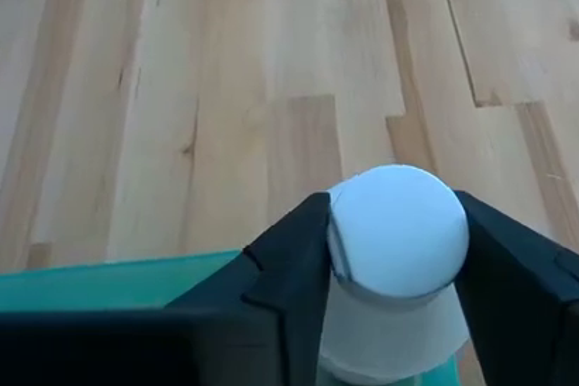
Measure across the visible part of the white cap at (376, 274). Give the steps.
Physical size ≈ 2.2 cm
Opposite edges: (335, 272), (453, 279)
Apparent size = √((453 − 335)² + (279 − 272)²) = 118 px
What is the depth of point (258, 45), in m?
0.31
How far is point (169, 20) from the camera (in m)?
0.33
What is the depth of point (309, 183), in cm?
26.8
